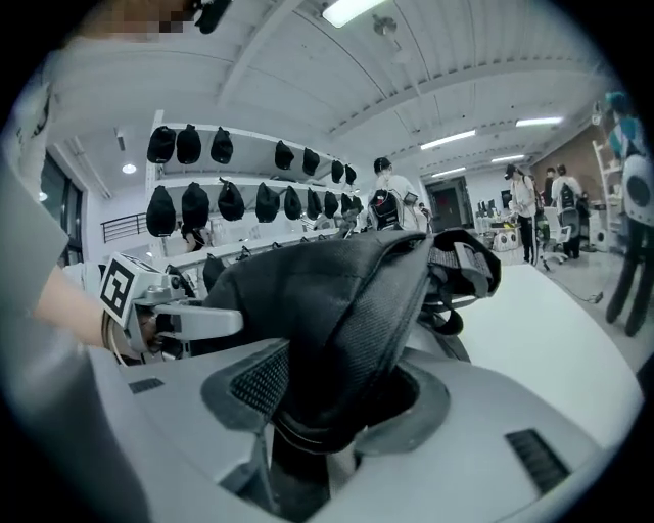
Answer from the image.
### How far does the camera sit from point <305, 124> (metres)? Leave out the unit.
2.03

### what's the real distance point <230, 133> to point <390, 184>
Use metres. Leave out the unit.
1.40

### What depth does the camera see point <356, 124> at (metres)? Leave out the unit.
2.05

### What is the distance between the camera and point <390, 184> (metres)? Leave out the unit.
1.32

### I'd like the distance from the camera to point <229, 174>. Use metres. Leave out the unit.
1.30

